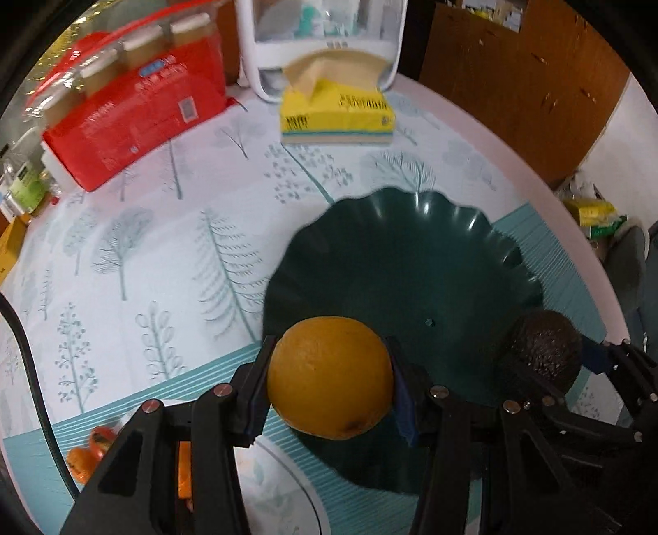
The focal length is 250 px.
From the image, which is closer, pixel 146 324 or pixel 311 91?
pixel 146 324

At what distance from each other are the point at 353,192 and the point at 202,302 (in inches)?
6.82

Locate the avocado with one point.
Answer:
[543,350]

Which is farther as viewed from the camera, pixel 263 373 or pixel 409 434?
pixel 263 373

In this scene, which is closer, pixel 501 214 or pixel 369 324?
pixel 369 324

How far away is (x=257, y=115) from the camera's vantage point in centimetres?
31.4

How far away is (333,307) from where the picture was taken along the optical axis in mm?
181

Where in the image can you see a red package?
(132,124)

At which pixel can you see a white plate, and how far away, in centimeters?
(288, 494), 12.6 centimeters

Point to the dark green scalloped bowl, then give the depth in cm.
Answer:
[411, 264], 19.9 cm

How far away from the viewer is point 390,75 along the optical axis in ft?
1.085

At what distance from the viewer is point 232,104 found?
0.333 meters

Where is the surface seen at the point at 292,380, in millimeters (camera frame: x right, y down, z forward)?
(-12, 35, 82)

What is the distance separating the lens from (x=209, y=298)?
0.188 metres

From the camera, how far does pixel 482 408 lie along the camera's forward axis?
6.5cm

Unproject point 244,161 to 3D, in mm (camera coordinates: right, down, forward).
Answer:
(-98, -137, 262)

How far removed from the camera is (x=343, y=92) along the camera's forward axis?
0.235 meters

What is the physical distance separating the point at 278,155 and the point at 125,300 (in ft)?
0.741

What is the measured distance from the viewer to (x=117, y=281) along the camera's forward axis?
0.621 feet

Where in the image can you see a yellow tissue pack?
(335, 117)

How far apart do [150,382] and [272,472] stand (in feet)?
0.381

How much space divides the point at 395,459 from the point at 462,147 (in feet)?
1.264
